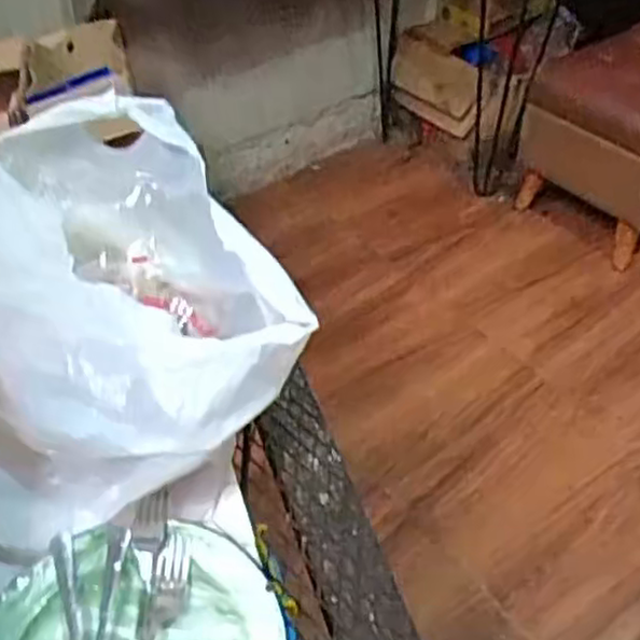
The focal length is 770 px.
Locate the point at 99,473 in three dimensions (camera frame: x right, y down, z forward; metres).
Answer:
(-0.179, 0.125, 0.616)

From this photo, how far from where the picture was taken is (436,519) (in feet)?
4.995

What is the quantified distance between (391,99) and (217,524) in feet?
6.436

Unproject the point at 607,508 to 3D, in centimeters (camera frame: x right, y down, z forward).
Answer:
(57.9, 38.0, 155.4)

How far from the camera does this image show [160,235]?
73.2cm

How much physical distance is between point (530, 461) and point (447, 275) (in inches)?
31.68

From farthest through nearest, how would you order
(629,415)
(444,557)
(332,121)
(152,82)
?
(332,121), (152,82), (629,415), (444,557)

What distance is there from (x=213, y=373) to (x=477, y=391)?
130.9 cm

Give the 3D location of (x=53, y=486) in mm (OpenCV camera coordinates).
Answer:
(-225, 141, 639)

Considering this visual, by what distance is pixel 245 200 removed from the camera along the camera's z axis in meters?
2.389

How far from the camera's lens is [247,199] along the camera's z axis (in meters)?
2.389

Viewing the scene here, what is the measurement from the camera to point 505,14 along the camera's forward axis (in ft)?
7.934

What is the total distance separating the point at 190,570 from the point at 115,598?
59mm

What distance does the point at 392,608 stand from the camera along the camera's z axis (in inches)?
23.92

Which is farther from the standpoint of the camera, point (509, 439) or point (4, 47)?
point (509, 439)

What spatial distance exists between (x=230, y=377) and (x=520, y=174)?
1925mm

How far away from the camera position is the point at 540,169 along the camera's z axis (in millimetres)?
2256

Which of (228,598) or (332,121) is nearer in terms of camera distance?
(228,598)

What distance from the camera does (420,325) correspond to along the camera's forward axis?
1861mm

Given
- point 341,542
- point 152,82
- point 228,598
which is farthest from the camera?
point 152,82

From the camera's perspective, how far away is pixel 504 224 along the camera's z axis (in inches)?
92.28

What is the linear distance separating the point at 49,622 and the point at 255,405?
0.728 feet

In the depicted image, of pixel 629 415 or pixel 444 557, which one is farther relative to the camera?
pixel 629 415
